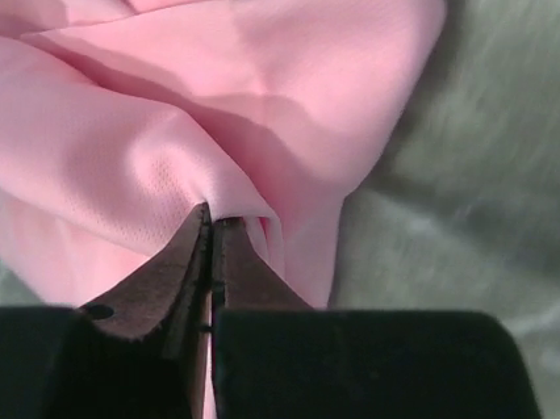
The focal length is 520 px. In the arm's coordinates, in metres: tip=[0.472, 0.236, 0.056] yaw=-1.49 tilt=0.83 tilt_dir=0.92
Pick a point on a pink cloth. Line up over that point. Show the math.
Pink cloth: pixel (116, 82)
Going straight down, the gripper lands at: (254, 195)
Offset right in the picture ~ -0.064 m
Offset up in the picture ~ 0.028 m
Picture right, in the arm's axes = (cos(yaw), sin(yaw)) = (cos(-1.49), sin(-1.49)) = (0.081, -0.997)
Picture up, in the arm's axes = (-sin(yaw), cos(yaw)) = (0.997, 0.081)
Move = offset right * picture right + offset up * picture up = -0.064 * (0.081, -0.997) + 0.028 * (0.997, 0.081) = (0.023, 0.066) m
Target = tip + move = (0.472, 0.236) + (0.023, 0.066) = (0.495, 0.302) m
Distance to move = sqrt(0.023**2 + 0.066**2) = 0.070 m
Lined up already (within 0.02 m)? 0.070 >= 0.02, so no
